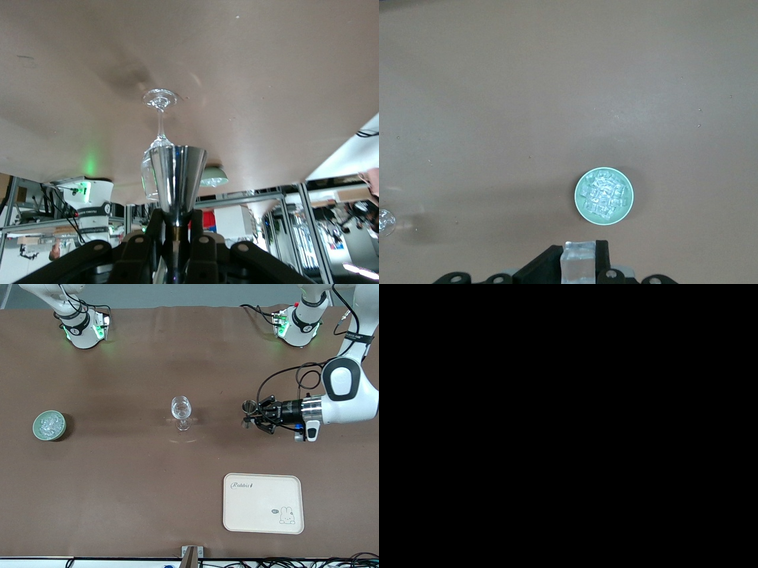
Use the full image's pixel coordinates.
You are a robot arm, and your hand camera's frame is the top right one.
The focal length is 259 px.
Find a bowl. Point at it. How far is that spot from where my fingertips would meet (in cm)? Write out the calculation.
Where the fingertips would meet: at (576, 254), depth ≈ 16.4 cm
Bowl: at (580, 200), depth ≈ 59.5 cm
Ahead = object depth − fingertip depth = 59.5 − 16.4 = 43.1 cm
Right of the fingertips ≈ -1.9 cm
Down from the fingertips ≈ 3.2 cm
Total distance = √(ahead² + right² + down²) = √(43.1² + (-1.9)² + 3.2²) = 43.3 cm
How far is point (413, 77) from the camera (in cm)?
62.0
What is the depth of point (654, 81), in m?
0.619
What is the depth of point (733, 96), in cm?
62.1
